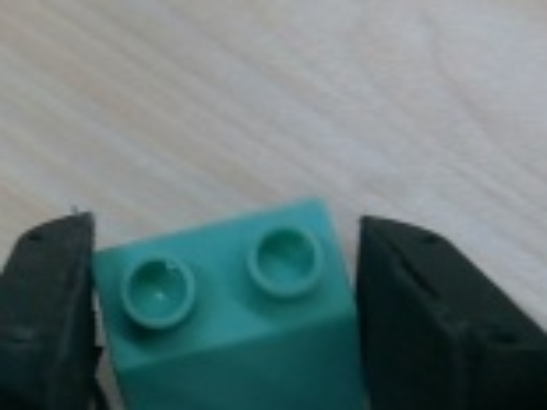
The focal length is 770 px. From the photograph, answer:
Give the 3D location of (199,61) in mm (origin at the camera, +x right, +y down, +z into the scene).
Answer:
(-14, -26, 139)

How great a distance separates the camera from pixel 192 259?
0.088m

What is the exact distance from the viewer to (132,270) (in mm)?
85

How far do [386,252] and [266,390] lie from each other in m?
0.021

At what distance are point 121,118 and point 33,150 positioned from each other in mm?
17

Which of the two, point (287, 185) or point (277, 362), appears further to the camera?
point (287, 185)

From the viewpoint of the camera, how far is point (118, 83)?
0.447ft

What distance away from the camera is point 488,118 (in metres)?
0.140

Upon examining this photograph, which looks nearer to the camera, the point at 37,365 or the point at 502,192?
the point at 37,365

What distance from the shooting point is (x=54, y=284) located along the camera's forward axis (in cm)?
8.0

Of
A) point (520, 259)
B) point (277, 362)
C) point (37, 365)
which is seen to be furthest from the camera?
point (520, 259)

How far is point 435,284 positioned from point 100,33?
84mm

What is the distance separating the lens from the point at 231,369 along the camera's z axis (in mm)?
87

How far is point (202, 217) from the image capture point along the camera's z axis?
131 mm

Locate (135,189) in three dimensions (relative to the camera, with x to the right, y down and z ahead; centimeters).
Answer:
(-2.4, -0.3, 13.1)

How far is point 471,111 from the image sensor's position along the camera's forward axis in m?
0.140

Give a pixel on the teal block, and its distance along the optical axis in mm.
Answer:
(238,344), 86 mm

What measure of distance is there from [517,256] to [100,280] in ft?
0.249
